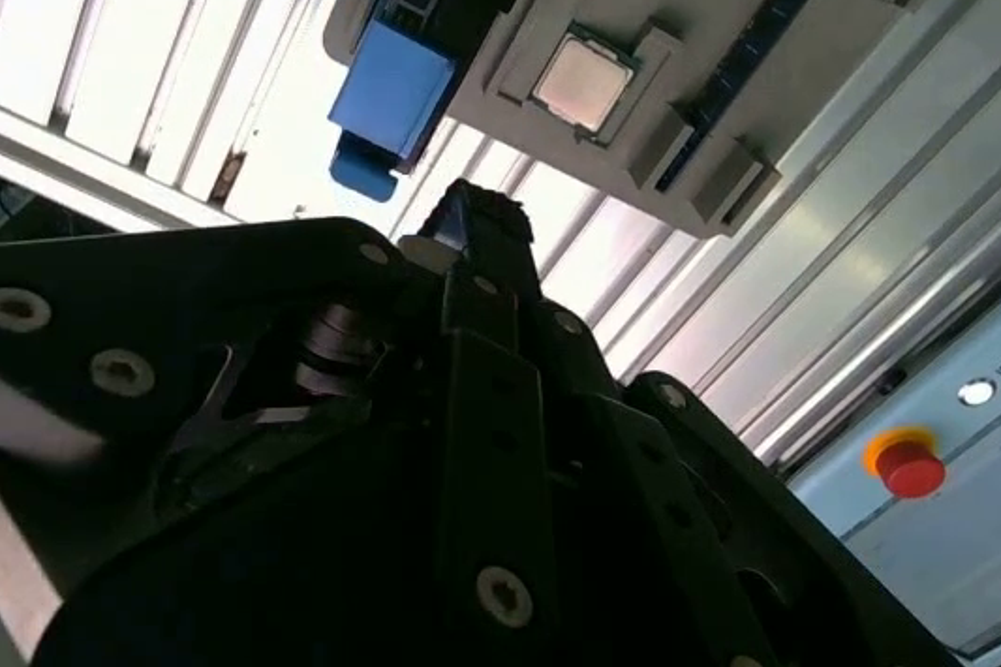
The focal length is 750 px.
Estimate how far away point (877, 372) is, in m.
0.410
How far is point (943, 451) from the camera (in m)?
0.391
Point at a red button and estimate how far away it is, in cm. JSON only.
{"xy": [909, 468], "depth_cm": 37.5}
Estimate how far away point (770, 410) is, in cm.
42.7
